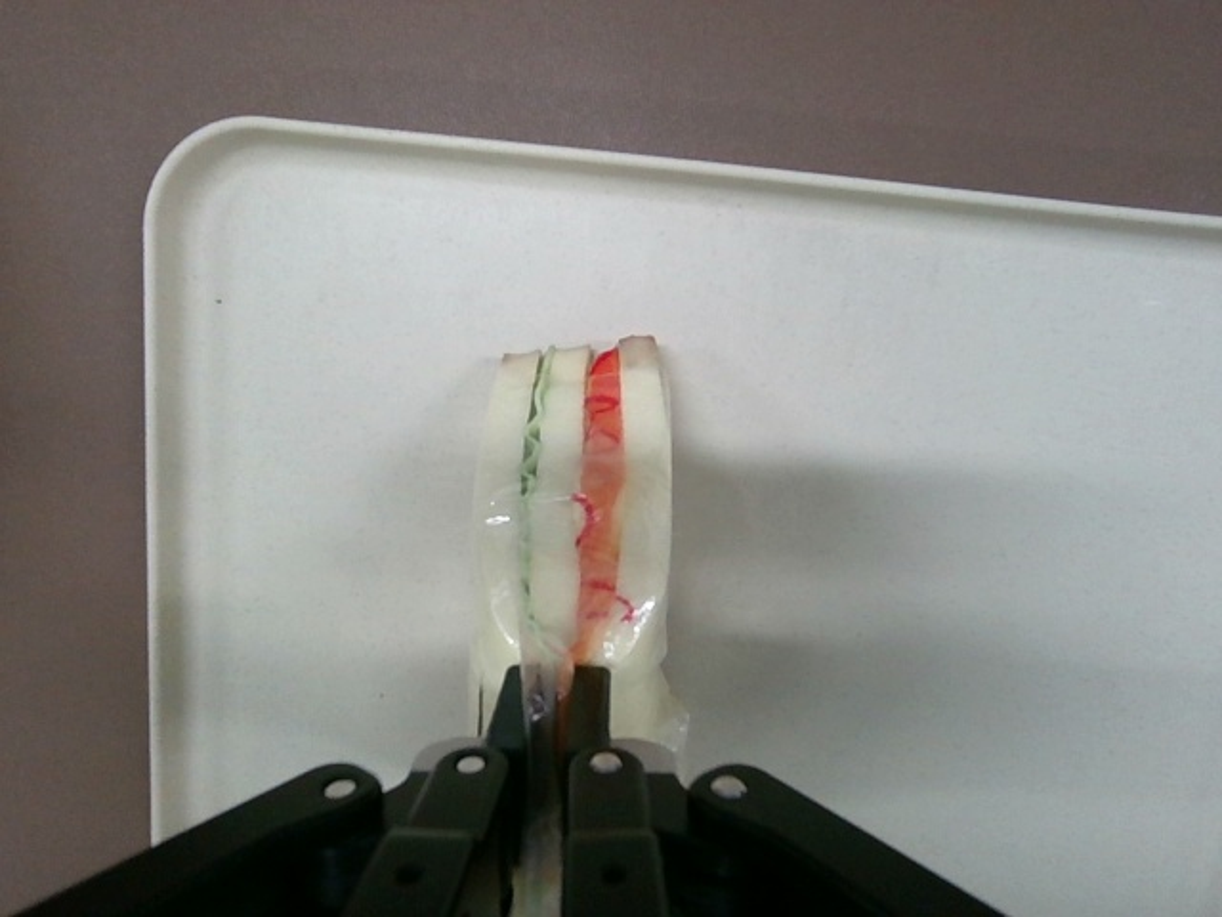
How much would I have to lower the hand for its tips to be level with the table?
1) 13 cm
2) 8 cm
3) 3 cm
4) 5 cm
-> 2
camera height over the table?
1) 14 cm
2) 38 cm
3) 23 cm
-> 3
